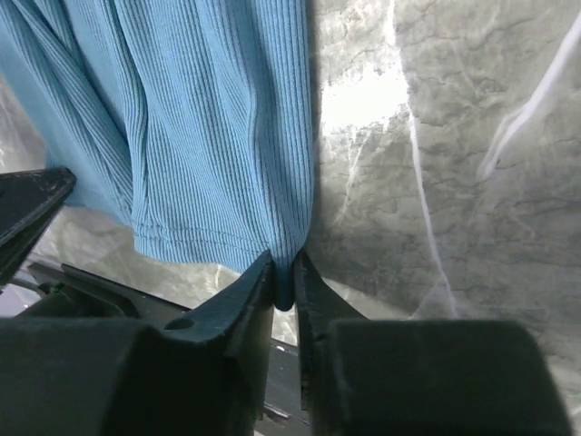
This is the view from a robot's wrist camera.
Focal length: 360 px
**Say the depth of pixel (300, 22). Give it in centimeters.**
It's about 9.5 centimeters away.

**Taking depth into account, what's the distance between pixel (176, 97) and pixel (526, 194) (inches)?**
About 4.5 inches, straight-line.

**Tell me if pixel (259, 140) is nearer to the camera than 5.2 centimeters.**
nope

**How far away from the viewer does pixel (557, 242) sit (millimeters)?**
That's 92 millimeters.

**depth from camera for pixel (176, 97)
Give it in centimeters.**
It's roughly 12.8 centimeters from the lens.

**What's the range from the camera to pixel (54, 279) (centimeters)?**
36.4 centimeters.

